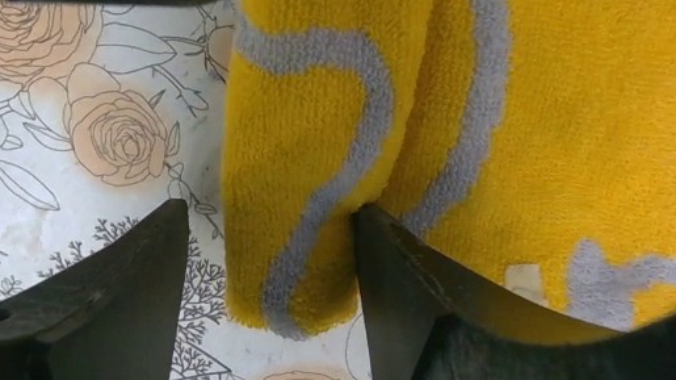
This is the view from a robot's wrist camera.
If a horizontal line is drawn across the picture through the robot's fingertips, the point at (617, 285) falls below it.
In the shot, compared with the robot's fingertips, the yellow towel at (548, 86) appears higher.
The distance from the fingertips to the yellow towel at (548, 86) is 0.073 meters.
